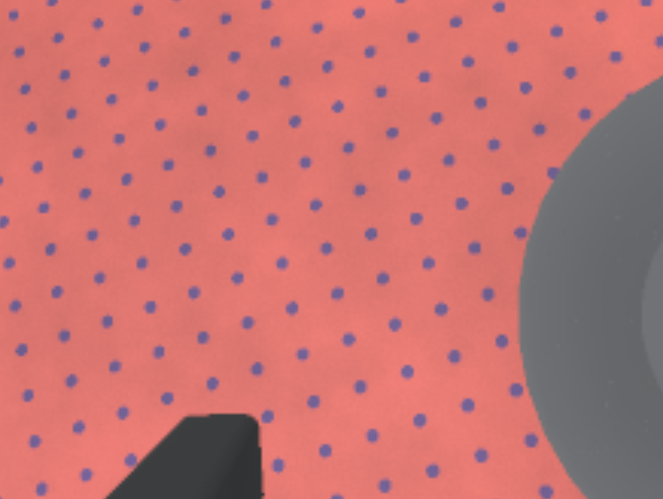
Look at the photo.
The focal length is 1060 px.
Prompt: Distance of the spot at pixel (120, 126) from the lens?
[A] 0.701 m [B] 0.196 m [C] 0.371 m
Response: [C]

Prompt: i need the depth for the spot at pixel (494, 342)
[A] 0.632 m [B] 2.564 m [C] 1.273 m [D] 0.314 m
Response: [D]

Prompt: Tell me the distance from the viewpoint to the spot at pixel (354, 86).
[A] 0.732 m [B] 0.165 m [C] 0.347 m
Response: [C]

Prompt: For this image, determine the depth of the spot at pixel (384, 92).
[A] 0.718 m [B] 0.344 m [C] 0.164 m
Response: [B]

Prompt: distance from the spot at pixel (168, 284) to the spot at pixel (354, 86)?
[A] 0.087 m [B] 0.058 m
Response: [A]

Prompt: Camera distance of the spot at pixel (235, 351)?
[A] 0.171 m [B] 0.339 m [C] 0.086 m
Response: [B]

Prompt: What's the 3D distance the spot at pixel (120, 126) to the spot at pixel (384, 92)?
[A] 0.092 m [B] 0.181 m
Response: [A]

